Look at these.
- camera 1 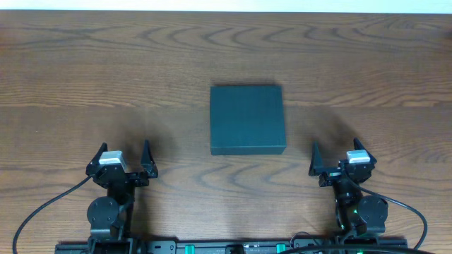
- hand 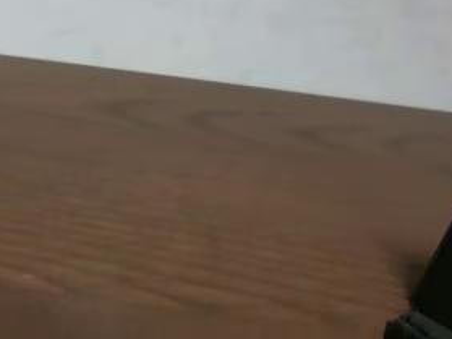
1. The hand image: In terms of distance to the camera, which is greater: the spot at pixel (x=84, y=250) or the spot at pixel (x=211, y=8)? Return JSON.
{"estimate": "spot at pixel (x=211, y=8)"}
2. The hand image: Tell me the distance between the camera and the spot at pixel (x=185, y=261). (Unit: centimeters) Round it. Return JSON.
{"estimate_cm": 36}
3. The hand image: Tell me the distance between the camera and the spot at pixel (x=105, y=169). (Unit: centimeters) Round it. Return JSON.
{"estimate_cm": 43}
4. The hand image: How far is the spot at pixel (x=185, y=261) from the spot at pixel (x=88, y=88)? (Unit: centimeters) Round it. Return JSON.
{"estimate_cm": 27}
